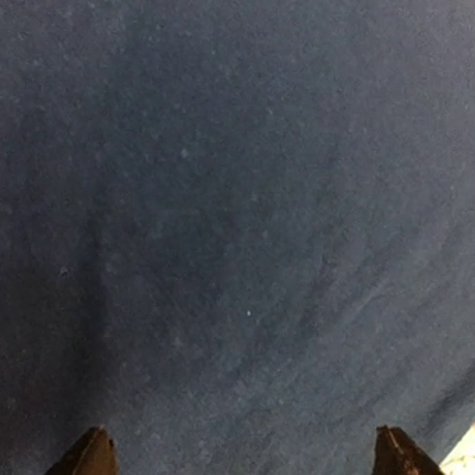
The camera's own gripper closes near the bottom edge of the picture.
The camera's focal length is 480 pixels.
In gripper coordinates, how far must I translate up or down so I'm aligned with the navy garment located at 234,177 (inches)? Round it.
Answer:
Up: 1 inch.
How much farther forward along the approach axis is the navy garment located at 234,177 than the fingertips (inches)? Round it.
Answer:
3 inches.
